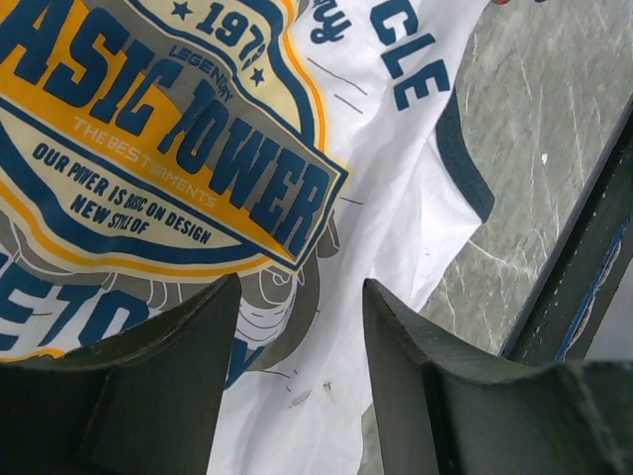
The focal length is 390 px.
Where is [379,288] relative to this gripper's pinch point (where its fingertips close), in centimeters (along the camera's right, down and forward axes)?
(2.7, -0.2, -2.1)

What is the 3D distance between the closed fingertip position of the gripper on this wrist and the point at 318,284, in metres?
0.055

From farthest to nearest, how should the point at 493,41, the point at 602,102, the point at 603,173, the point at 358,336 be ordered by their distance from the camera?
the point at 603,173 > the point at 602,102 > the point at 493,41 > the point at 358,336

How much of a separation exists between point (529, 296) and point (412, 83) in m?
0.234

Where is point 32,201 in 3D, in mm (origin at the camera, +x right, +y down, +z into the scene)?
(-96, -13, 130)

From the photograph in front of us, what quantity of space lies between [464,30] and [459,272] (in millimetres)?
153

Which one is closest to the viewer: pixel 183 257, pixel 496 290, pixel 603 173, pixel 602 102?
pixel 183 257

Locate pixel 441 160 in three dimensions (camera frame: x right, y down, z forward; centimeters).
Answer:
(7.0, -4.4, 21.5)

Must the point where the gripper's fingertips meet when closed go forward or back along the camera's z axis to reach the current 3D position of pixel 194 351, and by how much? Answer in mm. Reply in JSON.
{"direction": "back", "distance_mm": 52}

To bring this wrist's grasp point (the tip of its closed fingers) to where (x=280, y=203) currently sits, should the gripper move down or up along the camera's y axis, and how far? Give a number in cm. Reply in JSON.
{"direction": "up", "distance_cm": 3.5}

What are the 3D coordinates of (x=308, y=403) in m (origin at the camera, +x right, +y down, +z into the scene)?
(-0.004, 0.091, 0.215)

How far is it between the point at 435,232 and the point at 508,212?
0.301 feet

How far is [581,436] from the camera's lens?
3.3cm

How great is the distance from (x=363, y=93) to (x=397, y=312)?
0.410 ft

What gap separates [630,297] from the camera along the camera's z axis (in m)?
0.443

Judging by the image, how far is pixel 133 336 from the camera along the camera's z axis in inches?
3.39

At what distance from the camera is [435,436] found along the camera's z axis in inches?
2.42

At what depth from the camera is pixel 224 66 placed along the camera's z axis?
15.3 cm

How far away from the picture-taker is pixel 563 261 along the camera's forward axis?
13.72 inches

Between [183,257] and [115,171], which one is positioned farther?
[183,257]

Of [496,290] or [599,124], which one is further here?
[599,124]

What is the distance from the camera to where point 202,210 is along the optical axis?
16.3 cm

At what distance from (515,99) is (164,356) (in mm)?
276

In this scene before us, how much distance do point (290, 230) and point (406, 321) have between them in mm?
97

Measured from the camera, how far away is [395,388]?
9.0 cm

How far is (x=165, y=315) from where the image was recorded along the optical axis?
10.1 centimetres

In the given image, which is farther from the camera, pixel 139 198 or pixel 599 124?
pixel 599 124
